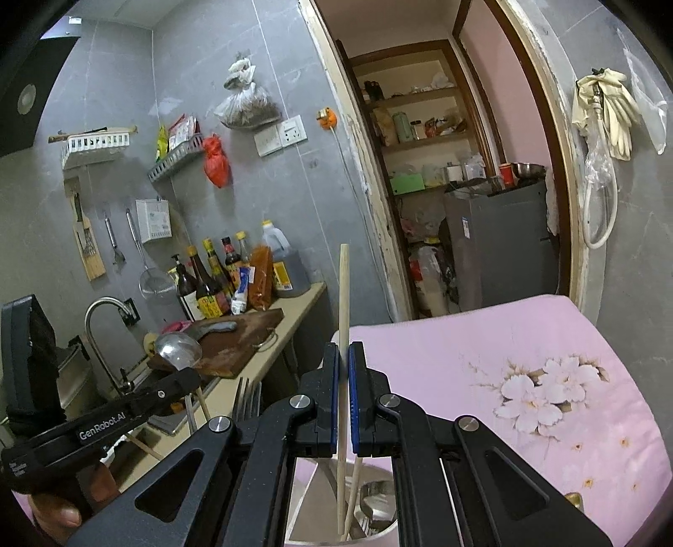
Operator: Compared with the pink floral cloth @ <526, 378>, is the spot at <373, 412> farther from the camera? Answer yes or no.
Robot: no
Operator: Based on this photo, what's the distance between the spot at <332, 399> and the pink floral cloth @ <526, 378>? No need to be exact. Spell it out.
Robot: thirty-three centimetres
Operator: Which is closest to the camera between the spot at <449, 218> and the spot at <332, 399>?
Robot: the spot at <332, 399>
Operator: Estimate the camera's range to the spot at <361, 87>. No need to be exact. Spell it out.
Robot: one hundred sixty-three centimetres
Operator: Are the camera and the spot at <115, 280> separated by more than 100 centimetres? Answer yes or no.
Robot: no
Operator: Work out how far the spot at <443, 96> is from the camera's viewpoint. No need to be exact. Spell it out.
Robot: one hundred fifty-five centimetres
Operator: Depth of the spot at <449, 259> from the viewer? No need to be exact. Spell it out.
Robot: one hundred sixty-seven centimetres
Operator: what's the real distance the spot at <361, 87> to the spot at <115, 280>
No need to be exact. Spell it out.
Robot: two hundred eight centimetres
